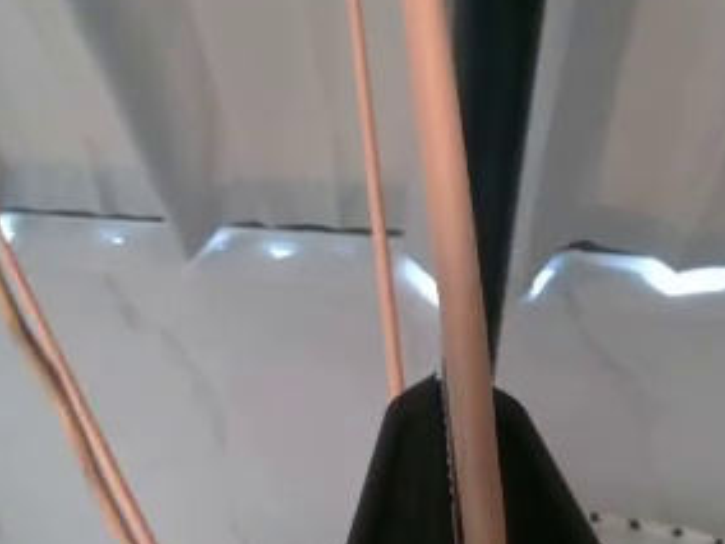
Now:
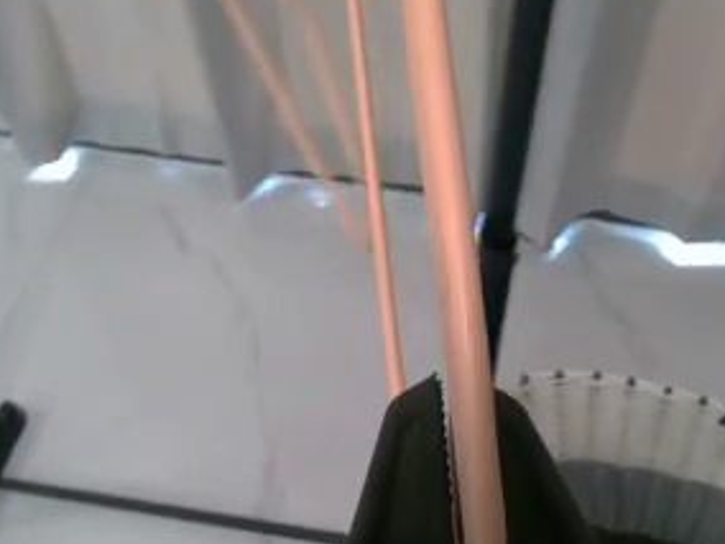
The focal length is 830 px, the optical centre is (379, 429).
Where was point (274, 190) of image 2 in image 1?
[225, 244]
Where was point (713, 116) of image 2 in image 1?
[699, 142]
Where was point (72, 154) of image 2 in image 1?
[3, 222]
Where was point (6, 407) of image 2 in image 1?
out of view
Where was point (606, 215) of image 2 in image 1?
[588, 246]
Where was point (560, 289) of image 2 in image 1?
[546, 335]
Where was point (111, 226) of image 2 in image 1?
[51, 301]
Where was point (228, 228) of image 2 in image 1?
[178, 292]
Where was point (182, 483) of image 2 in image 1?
out of view
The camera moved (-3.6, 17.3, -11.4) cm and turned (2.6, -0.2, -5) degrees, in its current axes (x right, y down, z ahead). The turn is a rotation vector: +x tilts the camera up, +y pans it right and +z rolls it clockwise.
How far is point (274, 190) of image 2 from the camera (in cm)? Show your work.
In image 1: (225, 244)
Lens distortion: small
With the camera's turn undone = (225, 244) rotated by (-2.6, 0.2, 5) degrees = (244, 271)
Disparity in y = 271 - 190 = 81 px
Pixels from centre = 271 - 429 = -158 px
Depth = (focal length * move down - pixels from centre * move ahead) / disparity = (830 * 17.3 - (-158) * (-11.4)) / 81 = (14359 - 1801.2) / 81 = 12557.8 / 81 = 155.0 cm
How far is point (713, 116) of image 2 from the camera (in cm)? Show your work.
In image 1: (699, 142)
Lens distortion: small
With the camera's turn undone = (699, 142) rotated by (-2.6, 0.2, 5) degrees = (720, 212)
Disparity in y = 212 - 116 = 96 px
Pixels from centre = 212 - 429 = -217 px
Depth = (focal length * move down - pixels from centre * move ahead) / disparity = (830 * 17.3 - (-217) * (-11.4)) / 96 = (14359 - 2473.8) / 96 = 11885.2 / 96 = 123.8 cm
